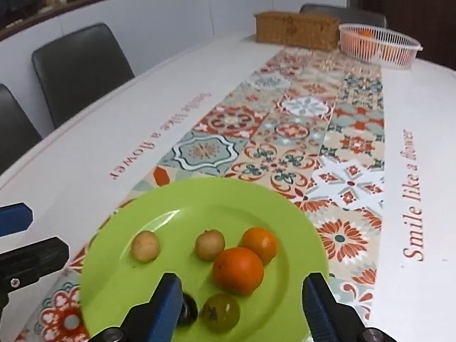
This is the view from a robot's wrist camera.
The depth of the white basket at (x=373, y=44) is 66.8cm.
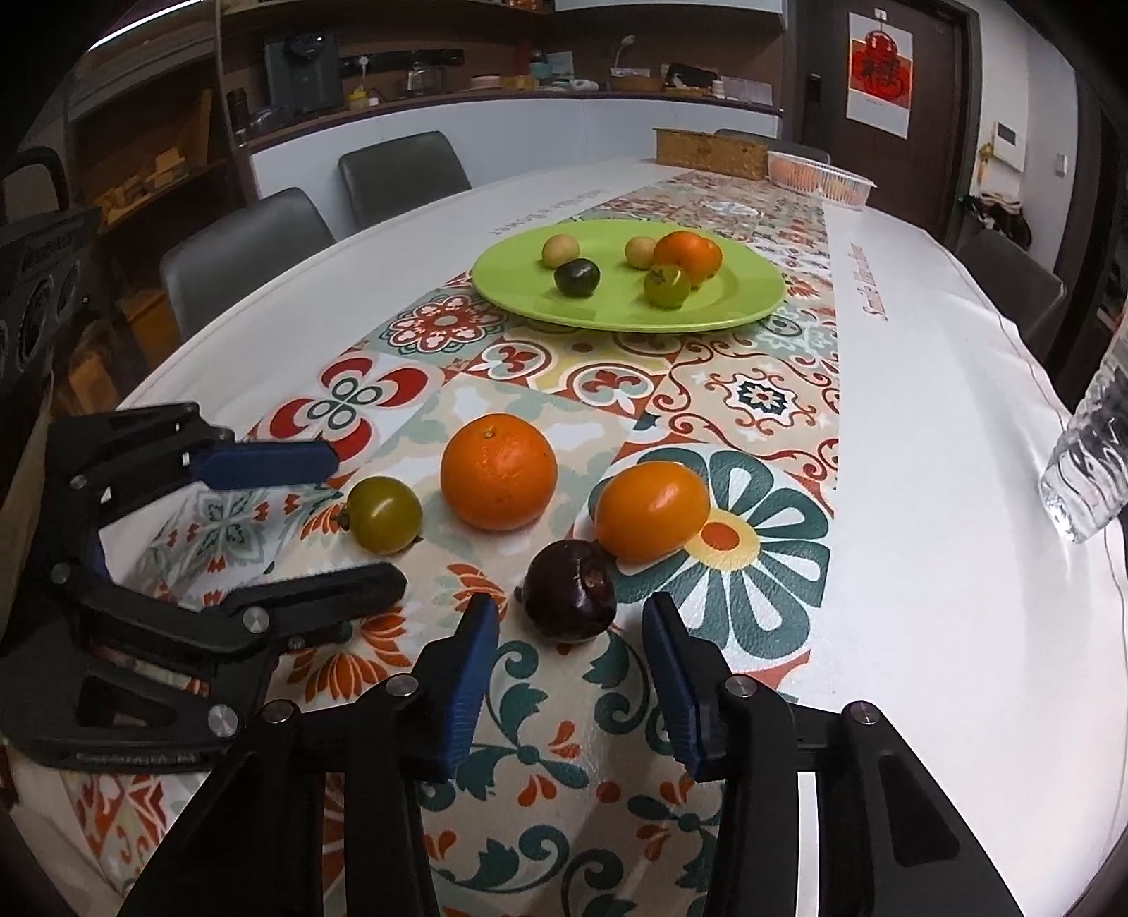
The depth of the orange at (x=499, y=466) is 13.1cm.
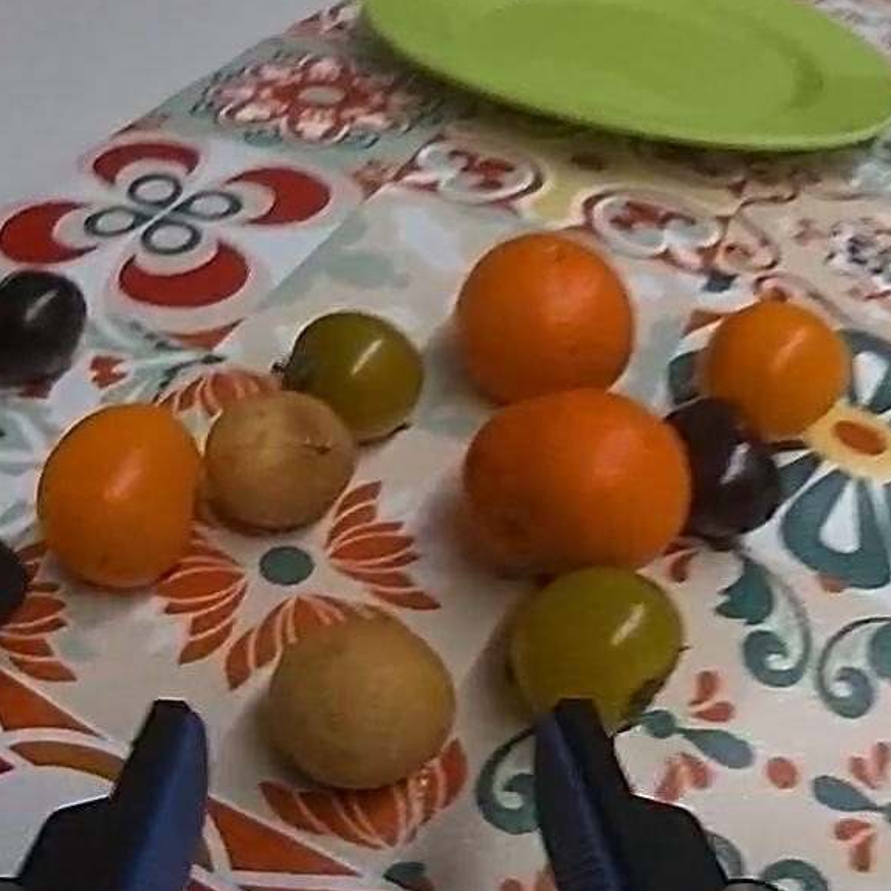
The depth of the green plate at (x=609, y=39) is 35.6cm.
